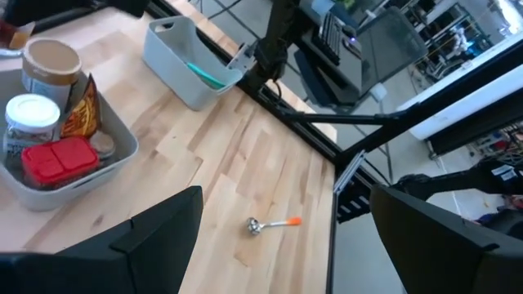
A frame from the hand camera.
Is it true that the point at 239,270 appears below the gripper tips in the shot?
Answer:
Yes.
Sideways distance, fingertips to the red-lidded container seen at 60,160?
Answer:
9.7 inches to the left.
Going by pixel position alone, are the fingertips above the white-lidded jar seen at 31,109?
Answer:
No.
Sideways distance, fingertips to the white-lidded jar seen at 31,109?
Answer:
10.5 inches to the left.
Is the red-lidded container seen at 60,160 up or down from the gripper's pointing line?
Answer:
Go down.
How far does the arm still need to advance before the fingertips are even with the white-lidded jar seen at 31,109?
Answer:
7.4 inches ahead.
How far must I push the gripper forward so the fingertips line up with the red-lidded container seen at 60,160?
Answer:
Approximately 7.2 inches.
